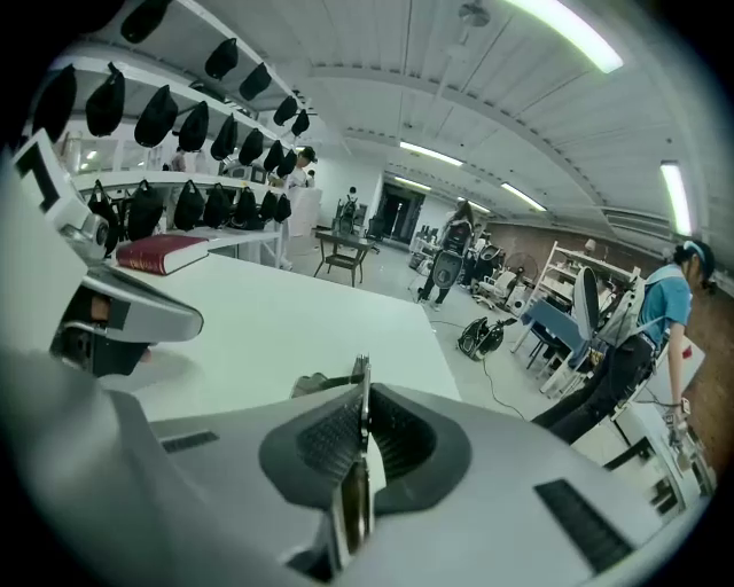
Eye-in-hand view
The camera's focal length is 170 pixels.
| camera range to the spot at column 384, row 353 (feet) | 0.8 |
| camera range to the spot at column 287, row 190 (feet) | 4.6 |
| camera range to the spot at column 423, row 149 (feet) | 8.3 |
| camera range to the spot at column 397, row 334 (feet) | 1.0 |
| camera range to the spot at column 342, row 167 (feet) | 13.4 |
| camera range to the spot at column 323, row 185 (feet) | 14.0 |
